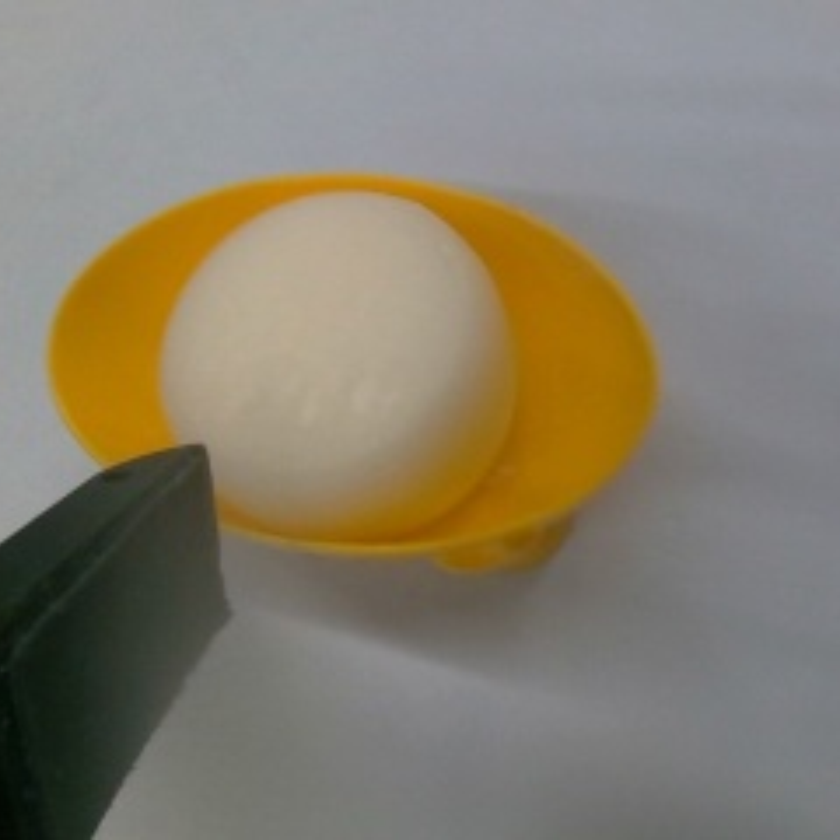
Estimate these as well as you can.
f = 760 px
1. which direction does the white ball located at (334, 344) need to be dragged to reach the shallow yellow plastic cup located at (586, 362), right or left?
Right
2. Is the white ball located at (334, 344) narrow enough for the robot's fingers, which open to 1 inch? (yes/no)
No
